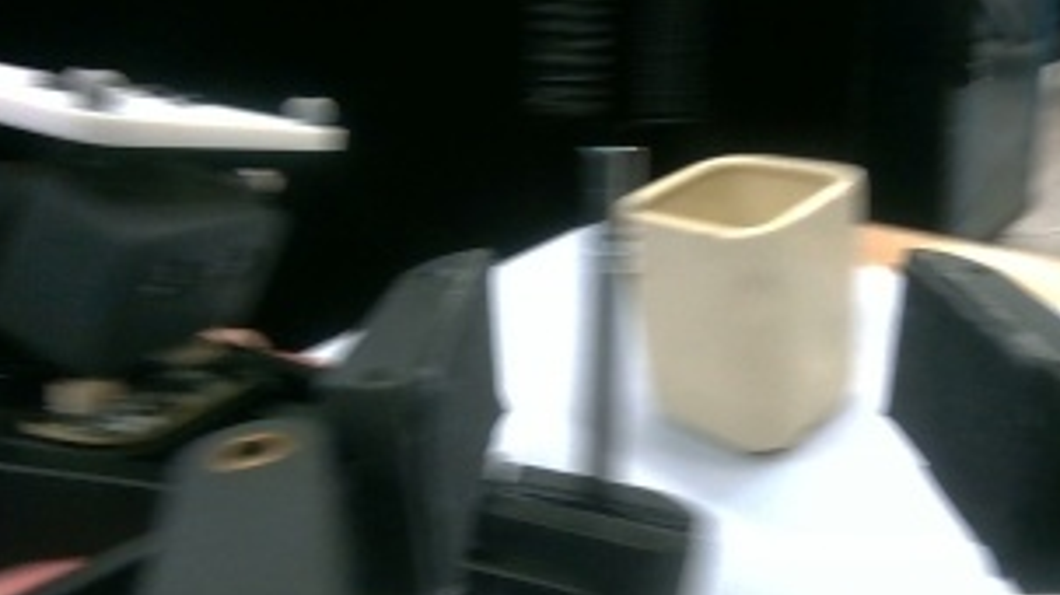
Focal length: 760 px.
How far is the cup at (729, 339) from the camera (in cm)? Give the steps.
Real size ≈ 12.8 cm
Opposite edges: (721, 441), (745, 155)
Apparent size = √((745 − 721)² + (441 − 155)²) = 287 px
Depth = focal length × real size / apparent size = 760 × 12.8 / 287 = 33.9 cm
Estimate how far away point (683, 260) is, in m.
0.287
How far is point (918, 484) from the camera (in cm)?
30.8
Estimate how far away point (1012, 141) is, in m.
1.851
